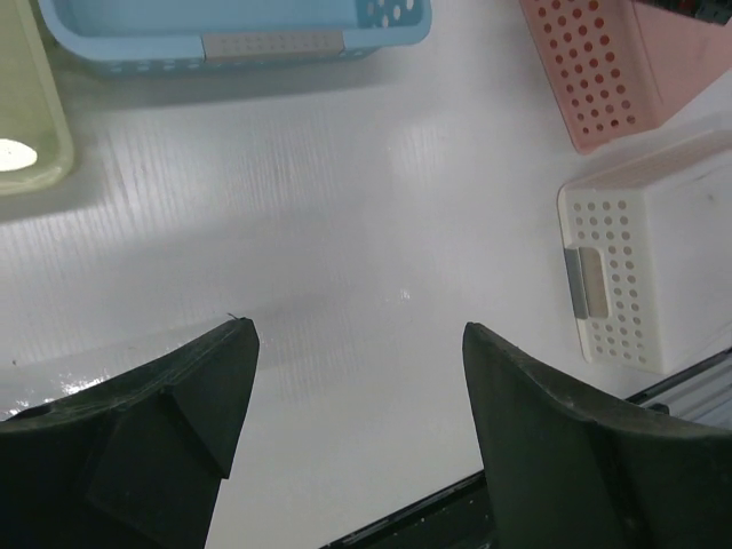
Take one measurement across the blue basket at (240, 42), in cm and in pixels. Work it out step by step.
True size ~ 19.7 cm
Edges: (55, 37), (423, 37)
Size in pixels = 423 - 55 = 368 px
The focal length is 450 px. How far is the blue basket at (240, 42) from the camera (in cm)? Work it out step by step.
Distance = focal length * true size / size in pixels = 450 * 19.7 / 368 = 24.1 cm
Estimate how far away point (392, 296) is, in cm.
38.5
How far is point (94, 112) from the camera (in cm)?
27.9
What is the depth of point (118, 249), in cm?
29.2
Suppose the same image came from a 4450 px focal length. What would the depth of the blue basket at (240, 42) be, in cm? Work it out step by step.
Distance = focal length * true size / size in pixels = 4450 * 19.7 / 368 = 238.2 cm
